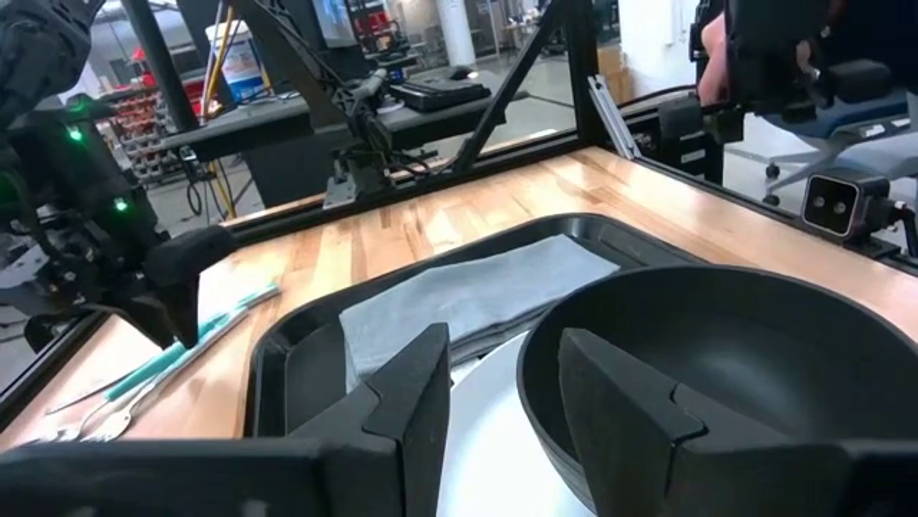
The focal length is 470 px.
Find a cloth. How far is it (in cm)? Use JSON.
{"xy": [485, 295], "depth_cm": 39.7}
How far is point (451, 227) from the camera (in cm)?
58.4
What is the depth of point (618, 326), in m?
0.257
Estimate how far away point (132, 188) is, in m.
0.375
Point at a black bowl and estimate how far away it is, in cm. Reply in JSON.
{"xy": [772, 345], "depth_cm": 23.0}
